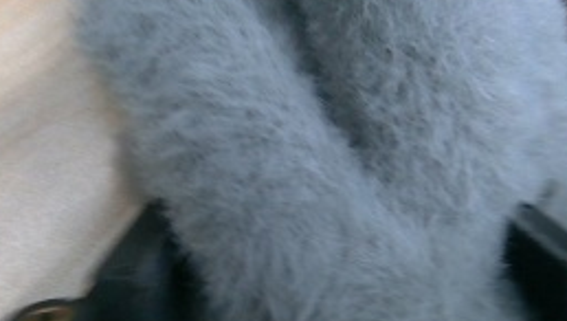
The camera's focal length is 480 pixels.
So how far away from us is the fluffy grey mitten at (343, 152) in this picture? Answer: Roughly 3.2 in.
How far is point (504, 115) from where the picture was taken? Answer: Looks like 3.3 in.
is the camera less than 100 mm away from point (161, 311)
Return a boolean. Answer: true
